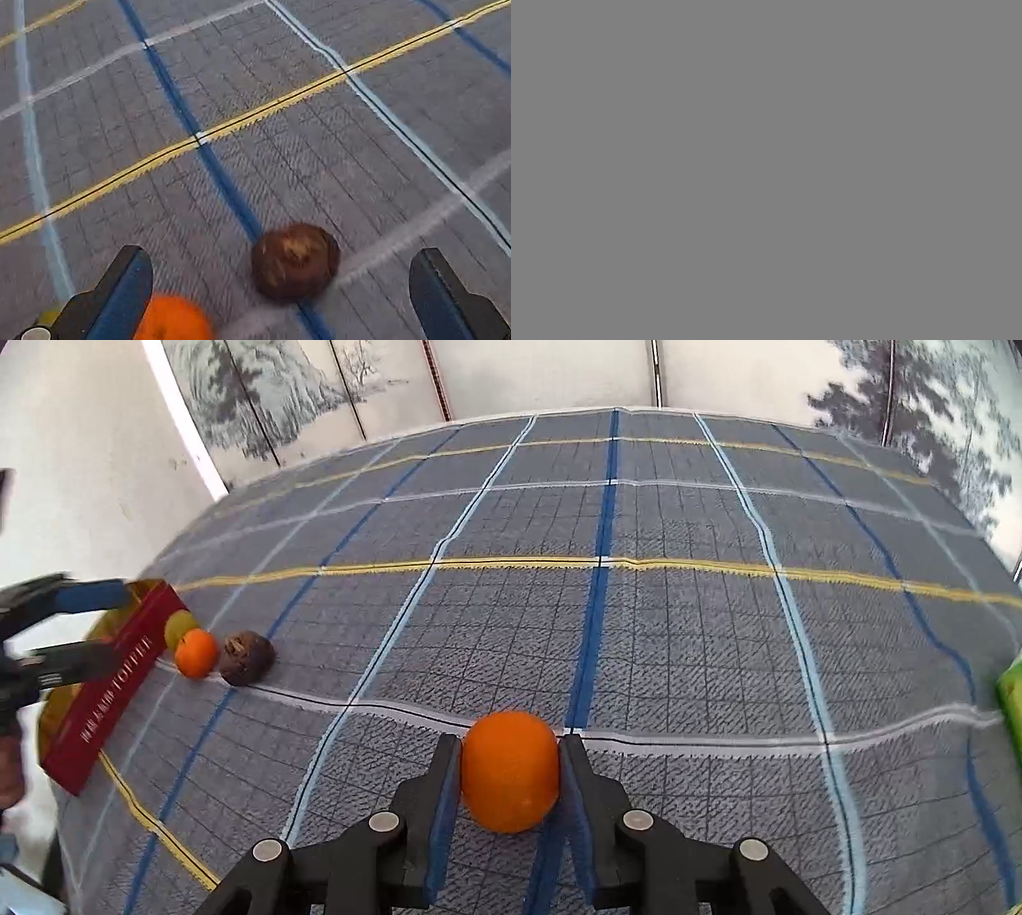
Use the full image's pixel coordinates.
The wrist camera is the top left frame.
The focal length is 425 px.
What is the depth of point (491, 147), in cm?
22.8
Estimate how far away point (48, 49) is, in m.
0.312
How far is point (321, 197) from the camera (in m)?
0.216
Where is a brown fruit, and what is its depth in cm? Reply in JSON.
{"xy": [295, 262], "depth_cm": 17.1}
